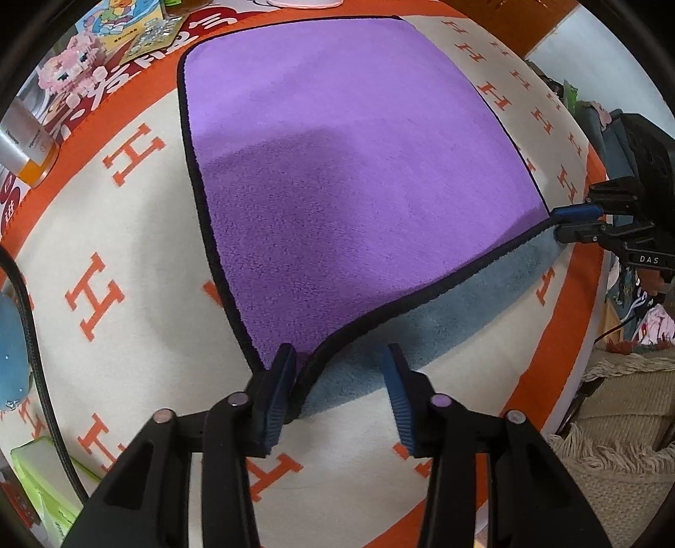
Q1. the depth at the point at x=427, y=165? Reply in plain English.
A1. The camera is 165 mm from the point at x=427, y=165.

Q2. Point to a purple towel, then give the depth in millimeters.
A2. x=346, y=177, 150 mm

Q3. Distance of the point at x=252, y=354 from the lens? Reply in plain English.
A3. Depth: 128 mm.

